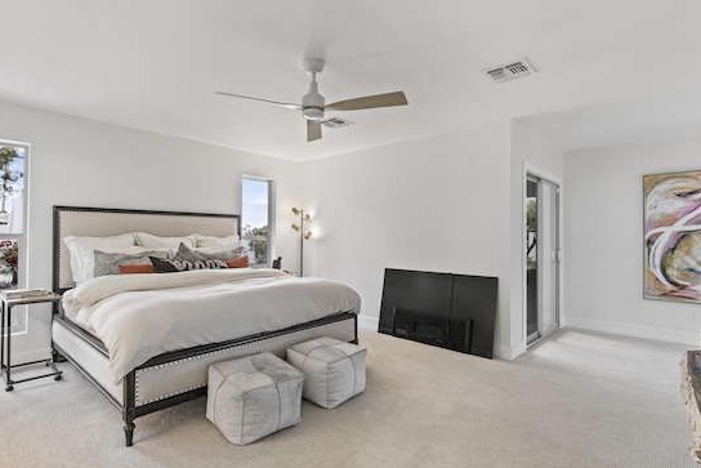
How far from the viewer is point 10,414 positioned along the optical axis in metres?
2.67

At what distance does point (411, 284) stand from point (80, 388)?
3579mm

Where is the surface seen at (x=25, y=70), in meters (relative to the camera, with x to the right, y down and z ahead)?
(-2.47, -1.24, 2.83)

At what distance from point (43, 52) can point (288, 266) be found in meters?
4.17

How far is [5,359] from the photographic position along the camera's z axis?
3494 millimetres

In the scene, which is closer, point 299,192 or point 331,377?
point 331,377

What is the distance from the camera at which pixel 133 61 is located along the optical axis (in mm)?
2706

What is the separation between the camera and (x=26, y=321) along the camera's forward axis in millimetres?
3666

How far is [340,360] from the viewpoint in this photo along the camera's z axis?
9.59ft

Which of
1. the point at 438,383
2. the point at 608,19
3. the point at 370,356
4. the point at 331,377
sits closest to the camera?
the point at 608,19

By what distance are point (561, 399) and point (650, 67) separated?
2580mm

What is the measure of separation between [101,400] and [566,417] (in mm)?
3493

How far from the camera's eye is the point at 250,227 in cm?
576

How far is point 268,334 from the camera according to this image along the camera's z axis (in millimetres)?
3085

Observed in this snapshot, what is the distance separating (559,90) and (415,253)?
7.83ft

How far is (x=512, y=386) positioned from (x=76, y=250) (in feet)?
14.0

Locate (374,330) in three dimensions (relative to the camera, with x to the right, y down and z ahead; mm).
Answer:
(318, 1318, 5279)

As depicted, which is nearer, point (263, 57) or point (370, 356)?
point (263, 57)

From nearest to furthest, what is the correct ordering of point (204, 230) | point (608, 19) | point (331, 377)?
point (608, 19)
point (331, 377)
point (204, 230)

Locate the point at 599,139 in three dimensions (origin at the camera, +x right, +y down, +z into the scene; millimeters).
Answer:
(3128, -1182, 4993)

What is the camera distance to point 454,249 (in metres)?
4.62

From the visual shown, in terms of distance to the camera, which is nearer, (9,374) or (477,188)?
(9,374)

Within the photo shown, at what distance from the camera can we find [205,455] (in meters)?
2.24
